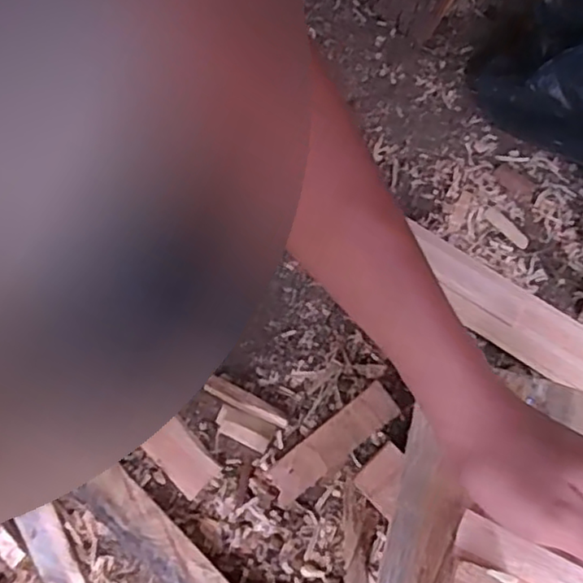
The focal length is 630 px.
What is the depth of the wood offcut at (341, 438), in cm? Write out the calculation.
Endpoints: (277, 498), (394, 401)
True size ≈ 11.8 cm
Size in the image = √((394 − 277)² + (498 − 401)²) = 152 px
Depth = focal length × true size / size in the image = 630 × 11.8 / 152 = 48.9 cm
